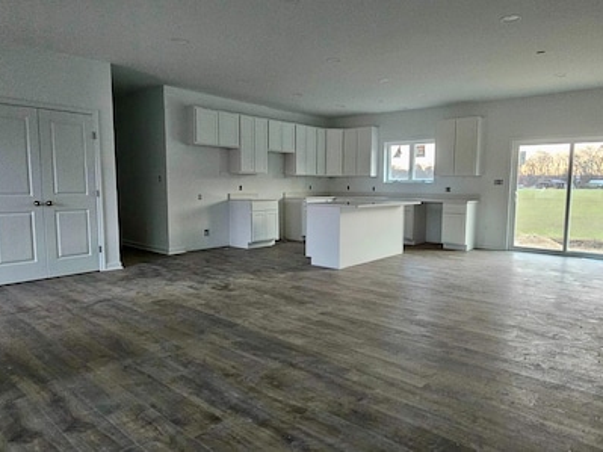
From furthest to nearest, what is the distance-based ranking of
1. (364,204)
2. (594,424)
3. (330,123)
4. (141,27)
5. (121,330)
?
(330,123) → (364,204) → (141,27) → (121,330) → (594,424)

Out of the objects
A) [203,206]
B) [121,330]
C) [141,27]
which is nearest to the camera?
[121,330]

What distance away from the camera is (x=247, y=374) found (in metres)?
2.68

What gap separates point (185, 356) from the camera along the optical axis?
117 inches

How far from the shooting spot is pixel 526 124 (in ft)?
22.9

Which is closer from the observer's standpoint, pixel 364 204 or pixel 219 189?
pixel 364 204

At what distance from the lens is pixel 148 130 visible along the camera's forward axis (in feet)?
23.6

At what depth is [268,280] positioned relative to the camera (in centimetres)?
521

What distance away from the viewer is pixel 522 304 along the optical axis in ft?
13.3

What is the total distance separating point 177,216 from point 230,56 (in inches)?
118

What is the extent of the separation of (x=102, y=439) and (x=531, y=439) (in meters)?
1.99

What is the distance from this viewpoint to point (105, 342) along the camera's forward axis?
10.7ft

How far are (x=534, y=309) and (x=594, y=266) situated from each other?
111 inches

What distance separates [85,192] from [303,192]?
4774 mm

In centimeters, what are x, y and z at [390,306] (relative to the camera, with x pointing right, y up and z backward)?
(87, -78, -407)

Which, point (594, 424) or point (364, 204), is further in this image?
point (364, 204)

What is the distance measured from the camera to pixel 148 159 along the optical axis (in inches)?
287

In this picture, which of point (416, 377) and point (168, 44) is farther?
point (168, 44)

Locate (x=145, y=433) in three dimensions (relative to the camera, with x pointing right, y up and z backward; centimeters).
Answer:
(-73, -98, -207)

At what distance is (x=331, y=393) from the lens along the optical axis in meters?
2.40

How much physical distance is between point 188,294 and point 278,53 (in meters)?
2.88

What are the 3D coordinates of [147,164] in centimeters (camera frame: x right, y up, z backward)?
(-258, 104, -735)

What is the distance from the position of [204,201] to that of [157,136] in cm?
130
